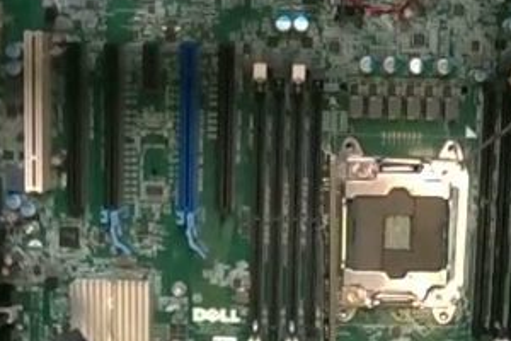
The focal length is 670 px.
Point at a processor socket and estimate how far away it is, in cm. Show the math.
Pixel: (404, 217)
Edge pixels: (400, 306), (405, 159)
Size in the image = sqrt((405 - 400)^2 + (306 - 159)^2) = 147 px
Actual size: about 8.2 cm
Depth = focal length * actual size / size in the image = 670 * 8.2 / 147 = 37.4 cm
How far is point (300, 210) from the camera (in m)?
0.37
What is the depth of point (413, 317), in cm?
37.9
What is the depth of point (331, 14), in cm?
36.7
